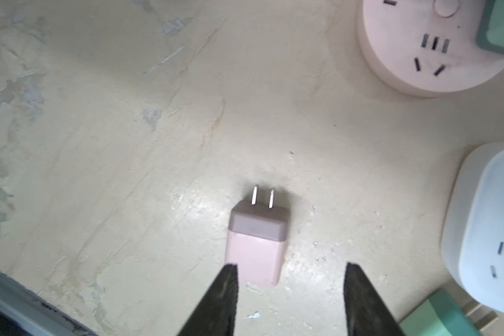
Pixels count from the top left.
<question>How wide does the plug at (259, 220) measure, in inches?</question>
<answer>Close to 1.6 inches.</answer>
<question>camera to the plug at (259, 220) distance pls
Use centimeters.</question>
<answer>Its depth is about 18.5 centimeters.</answer>
